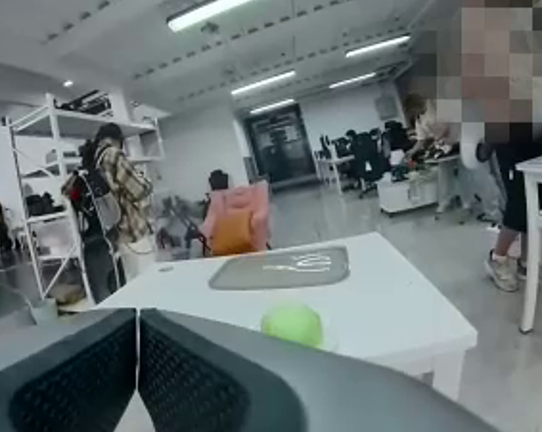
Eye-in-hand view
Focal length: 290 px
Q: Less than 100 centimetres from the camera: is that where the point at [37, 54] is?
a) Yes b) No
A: b
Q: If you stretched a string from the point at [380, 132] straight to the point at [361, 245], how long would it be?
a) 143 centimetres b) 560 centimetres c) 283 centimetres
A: b
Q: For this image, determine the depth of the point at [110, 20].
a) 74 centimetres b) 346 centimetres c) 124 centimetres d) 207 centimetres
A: d
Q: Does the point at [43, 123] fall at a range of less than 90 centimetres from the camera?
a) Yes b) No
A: b
